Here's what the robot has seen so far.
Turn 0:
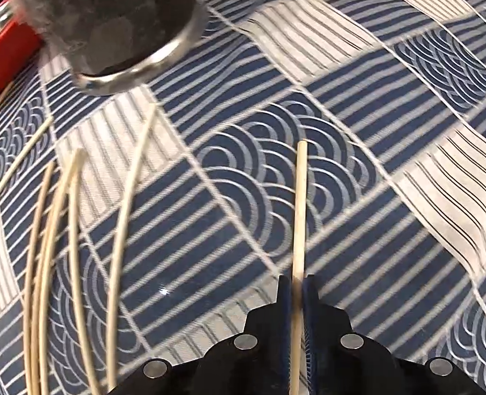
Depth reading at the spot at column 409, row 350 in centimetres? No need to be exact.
~11 cm
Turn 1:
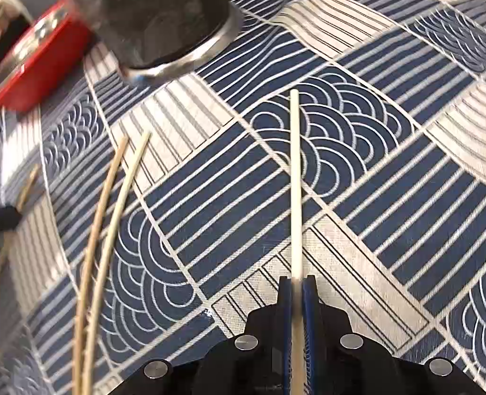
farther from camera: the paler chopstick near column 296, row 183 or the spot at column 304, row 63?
the spot at column 304, row 63
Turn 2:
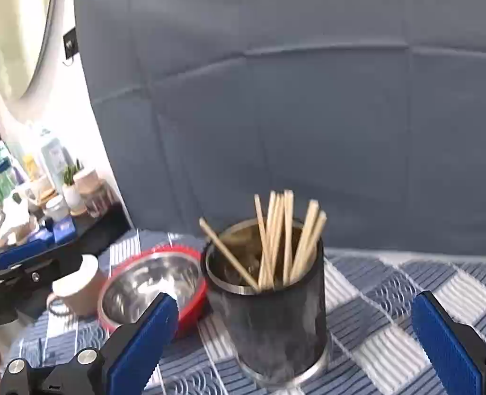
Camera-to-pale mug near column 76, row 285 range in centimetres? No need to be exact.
~41 cm
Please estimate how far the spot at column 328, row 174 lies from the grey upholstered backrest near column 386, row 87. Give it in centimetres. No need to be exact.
~15 cm
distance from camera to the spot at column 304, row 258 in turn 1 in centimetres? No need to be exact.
~13 cm
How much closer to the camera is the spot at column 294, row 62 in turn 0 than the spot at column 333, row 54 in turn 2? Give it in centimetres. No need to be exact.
15 cm
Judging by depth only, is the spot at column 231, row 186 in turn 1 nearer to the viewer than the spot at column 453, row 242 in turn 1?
no
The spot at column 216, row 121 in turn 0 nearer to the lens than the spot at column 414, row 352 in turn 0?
no
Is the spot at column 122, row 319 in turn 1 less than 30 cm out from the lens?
yes
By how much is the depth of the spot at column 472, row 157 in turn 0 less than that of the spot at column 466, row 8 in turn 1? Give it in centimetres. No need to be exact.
3 cm
